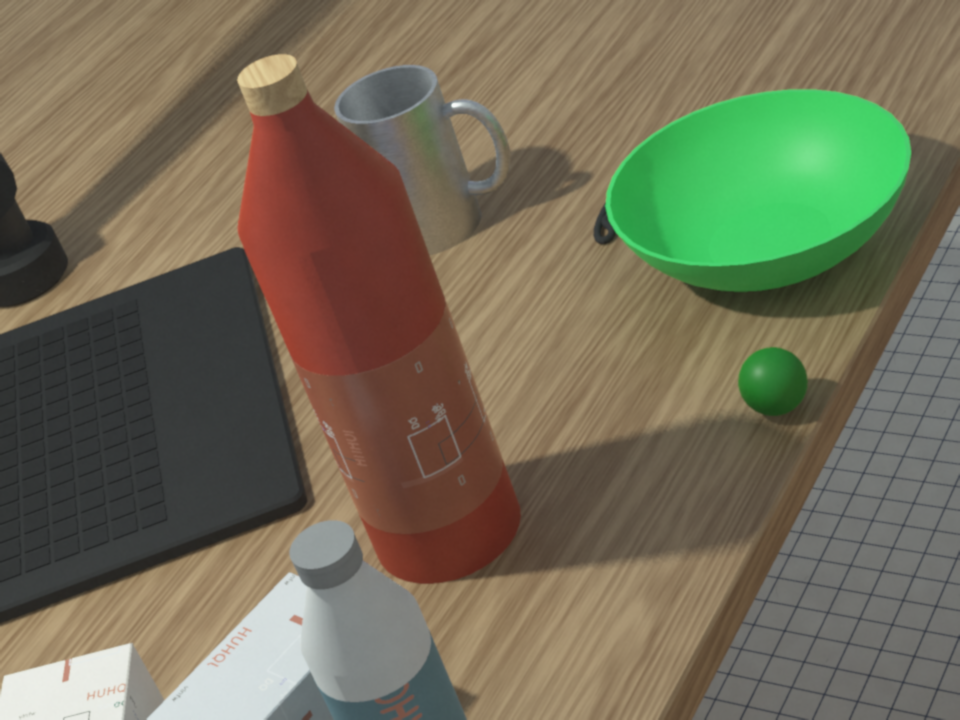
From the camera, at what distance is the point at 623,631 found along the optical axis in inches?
38.00

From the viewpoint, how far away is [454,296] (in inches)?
49.29

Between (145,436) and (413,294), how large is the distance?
33.7 cm

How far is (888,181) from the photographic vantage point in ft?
3.824

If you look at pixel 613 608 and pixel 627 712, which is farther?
pixel 613 608

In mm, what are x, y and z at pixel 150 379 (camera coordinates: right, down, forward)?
(-225, 13, 1253)

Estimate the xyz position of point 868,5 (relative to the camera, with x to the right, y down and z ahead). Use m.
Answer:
(0.298, -0.272, 1.405)

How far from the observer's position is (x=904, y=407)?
2.135 m

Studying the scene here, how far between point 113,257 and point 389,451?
524 mm

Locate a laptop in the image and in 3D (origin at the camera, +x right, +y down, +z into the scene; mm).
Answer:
(139, 432), at (-224, 48, 1206)

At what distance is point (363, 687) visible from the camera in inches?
32.37

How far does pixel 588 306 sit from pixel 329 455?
0.197 meters

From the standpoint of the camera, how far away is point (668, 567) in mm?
993

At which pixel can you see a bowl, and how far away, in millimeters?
(760, 188), 1238 millimeters

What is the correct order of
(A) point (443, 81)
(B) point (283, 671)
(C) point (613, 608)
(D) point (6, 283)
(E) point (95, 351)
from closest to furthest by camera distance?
1. (B) point (283, 671)
2. (C) point (613, 608)
3. (E) point (95, 351)
4. (D) point (6, 283)
5. (A) point (443, 81)

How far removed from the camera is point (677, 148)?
48.89 inches

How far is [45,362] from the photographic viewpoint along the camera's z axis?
1.306m

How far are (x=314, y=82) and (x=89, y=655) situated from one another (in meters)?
0.716
